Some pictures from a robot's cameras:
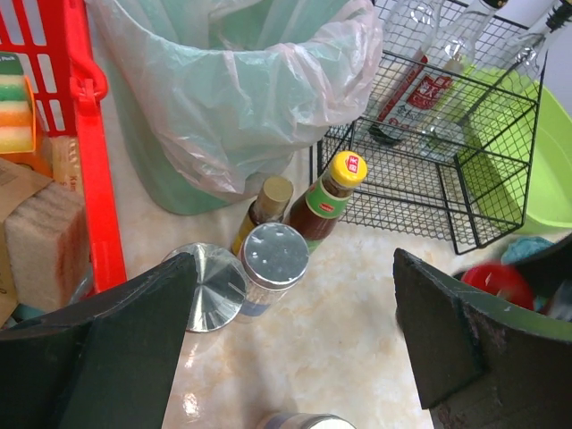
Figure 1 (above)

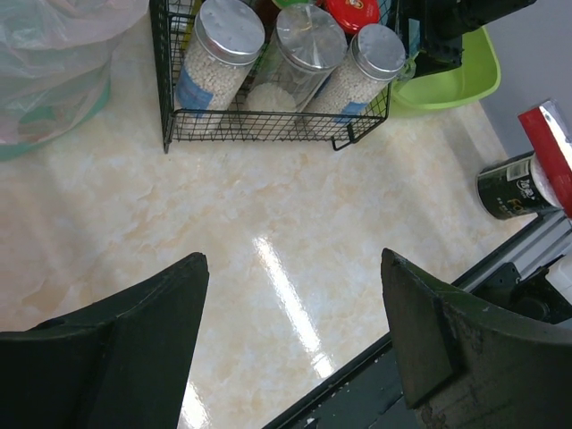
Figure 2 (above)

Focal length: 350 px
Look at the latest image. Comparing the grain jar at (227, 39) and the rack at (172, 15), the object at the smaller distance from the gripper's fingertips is the grain jar.
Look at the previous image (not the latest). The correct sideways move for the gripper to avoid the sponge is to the right.
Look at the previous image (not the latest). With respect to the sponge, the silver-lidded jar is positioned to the right in the frame.
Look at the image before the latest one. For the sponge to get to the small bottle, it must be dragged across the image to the right.
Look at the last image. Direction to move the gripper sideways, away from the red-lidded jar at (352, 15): left.
